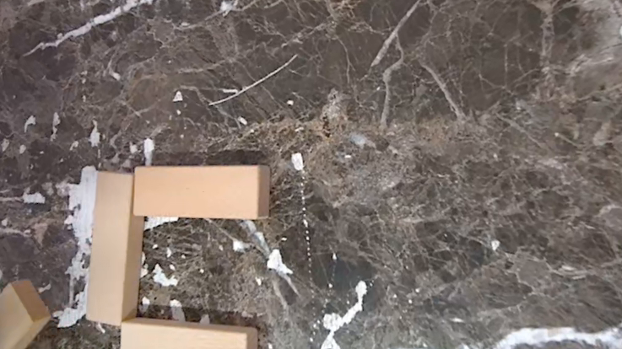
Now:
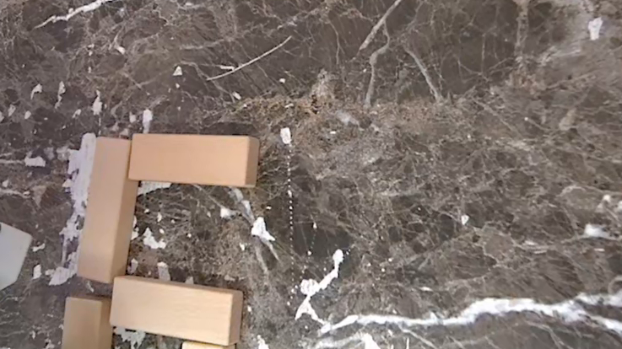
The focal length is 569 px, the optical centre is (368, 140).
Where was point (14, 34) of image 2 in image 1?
[2, 63]
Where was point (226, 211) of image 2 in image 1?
[239, 243]
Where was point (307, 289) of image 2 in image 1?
[330, 324]
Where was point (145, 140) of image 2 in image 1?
[149, 172]
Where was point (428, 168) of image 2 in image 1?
[453, 191]
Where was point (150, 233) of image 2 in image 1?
[160, 270]
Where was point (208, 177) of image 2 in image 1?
[218, 209]
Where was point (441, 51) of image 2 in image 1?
[460, 65]
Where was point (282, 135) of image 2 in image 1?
[293, 161]
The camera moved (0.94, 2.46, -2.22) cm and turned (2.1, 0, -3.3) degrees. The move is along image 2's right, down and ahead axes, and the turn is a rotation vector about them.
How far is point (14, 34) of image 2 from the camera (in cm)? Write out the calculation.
Match in image 1: (2, 63)
Lens distortion: small, but non-square pixels can throw off triangulation
Depth by eye ≈ 45.1 cm
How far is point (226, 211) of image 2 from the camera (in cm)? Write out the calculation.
Match in image 1: (239, 243)
Lens distortion: small, but non-square pixels can throw off triangulation
Depth by eye ≈ 36.9 cm
